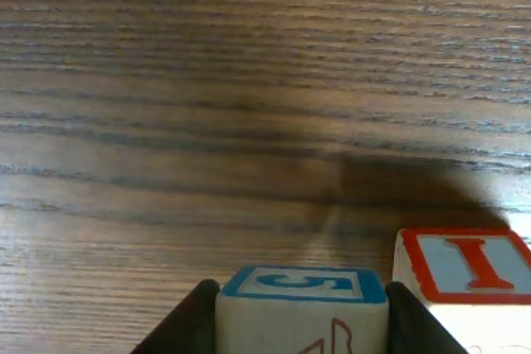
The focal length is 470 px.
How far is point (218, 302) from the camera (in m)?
0.080
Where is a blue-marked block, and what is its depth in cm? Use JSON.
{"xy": [292, 283], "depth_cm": 8.6}
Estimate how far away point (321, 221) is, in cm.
11.8
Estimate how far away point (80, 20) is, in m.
0.104
